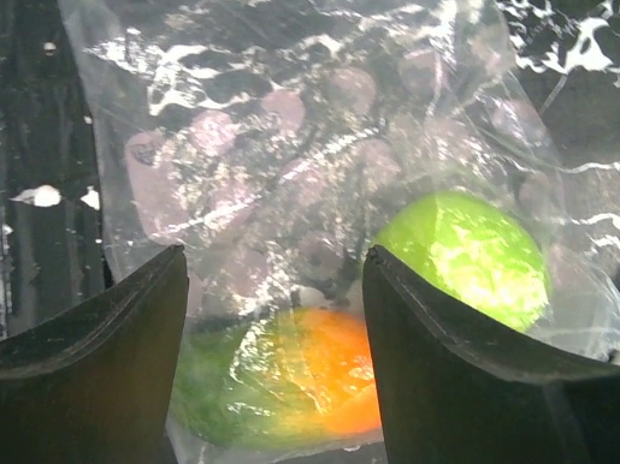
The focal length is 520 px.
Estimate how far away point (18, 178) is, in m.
0.312
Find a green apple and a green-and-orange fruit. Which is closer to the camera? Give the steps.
Green apple: at (467, 256), depth ≈ 20.4 cm
Green-and-orange fruit: at (300, 369), depth ≈ 23.0 cm
Comparison: 20.4 < 23.0
Answer: green apple
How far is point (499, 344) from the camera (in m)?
0.078
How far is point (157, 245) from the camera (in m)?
0.300
